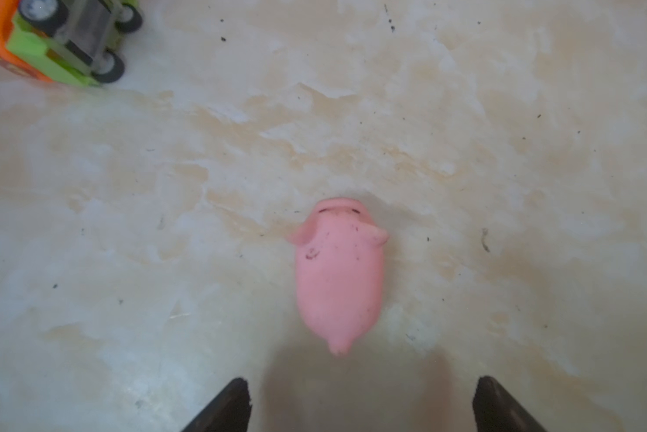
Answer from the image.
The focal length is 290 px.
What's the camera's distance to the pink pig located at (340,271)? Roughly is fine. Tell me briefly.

Estimated at 4 inches.

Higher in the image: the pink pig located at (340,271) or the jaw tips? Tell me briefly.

The pink pig located at (340,271) is higher in the image.

